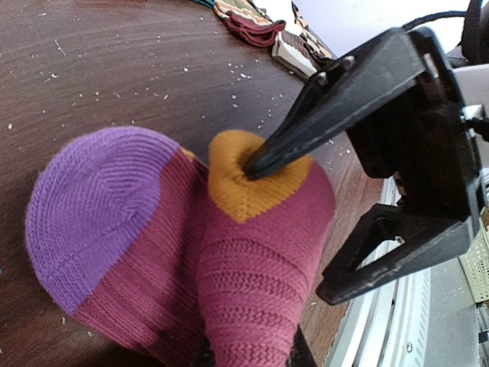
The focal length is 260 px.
> How far is the sock at pixel (x=267, y=225) beyond where the jaws currently end, along the gripper axis (centimeters)?
0.5 cm
> Quick one: lateral offset from the jaws to the sock at pixel (x=267, y=225) (centimeters)?
Right by 0.4 cm
